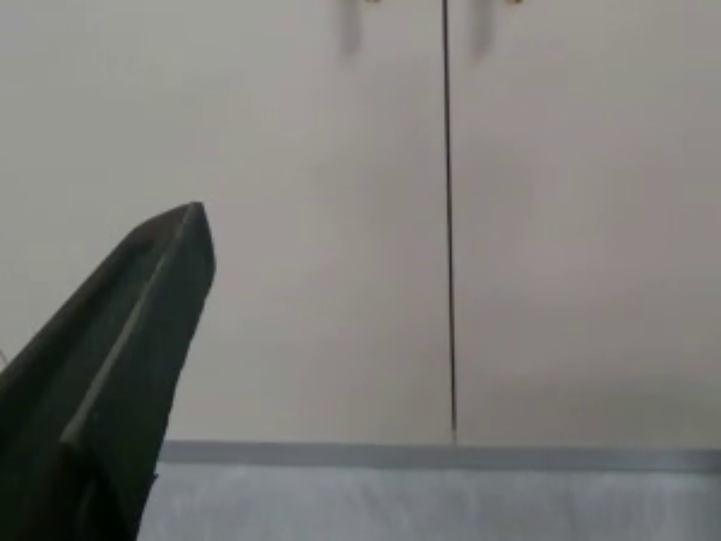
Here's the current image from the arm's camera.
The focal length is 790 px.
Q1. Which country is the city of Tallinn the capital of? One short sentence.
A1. Tallinn is the capital of Estonia.

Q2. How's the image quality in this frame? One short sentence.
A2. The image is dim and a bit soft, with little fine detail.

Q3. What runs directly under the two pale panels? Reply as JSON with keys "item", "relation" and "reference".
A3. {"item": "grey horizontal strip", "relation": "under", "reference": "two pale panels"}

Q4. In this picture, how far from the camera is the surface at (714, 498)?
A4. 83.0 centimeters

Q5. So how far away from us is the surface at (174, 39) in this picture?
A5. 52.0 centimeters

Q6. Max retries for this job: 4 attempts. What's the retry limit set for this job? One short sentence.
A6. The retry limit is 4 attempts.

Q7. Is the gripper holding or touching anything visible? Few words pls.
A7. Nothing visible

